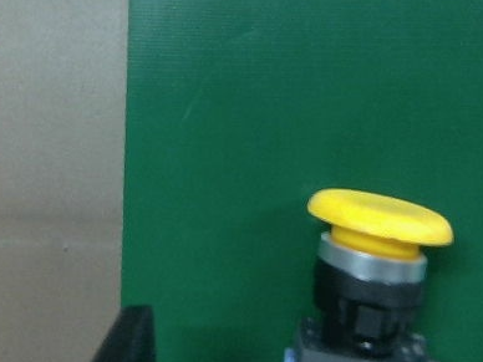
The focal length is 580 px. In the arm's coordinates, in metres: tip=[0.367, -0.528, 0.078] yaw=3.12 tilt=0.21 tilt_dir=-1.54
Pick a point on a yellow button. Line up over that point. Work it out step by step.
Yellow button: pixel (377, 239)
Going straight down, the gripper lands at: (327, 320)
Error right in the picture ≈ 0.013 m
Error up in the picture ≈ 0.023 m
Picture right, in the arm's axes = (cos(yaw), sin(yaw)) = (cos(3.12), sin(3.12)) = (-1.000, 0.022)
Picture up, in the arm's axes = (-sin(yaw), cos(yaw)) = (-0.022, -1.000)
Move = error right × picture right + error up × picture up = 0.013 × (-1.000, 0.022) + 0.023 × (-0.022, -1.000) = (-0.014, -0.023) m
Goal = tip + move = (0.367, -0.528) + (-0.014, -0.023) = (0.353, -0.551) m
Distance to move = √((-0.014)² + (-0.023)²) = 0.027 m
Lined up to begin with (within 0.02 m)? 0.027 ≥ 0.02, so no
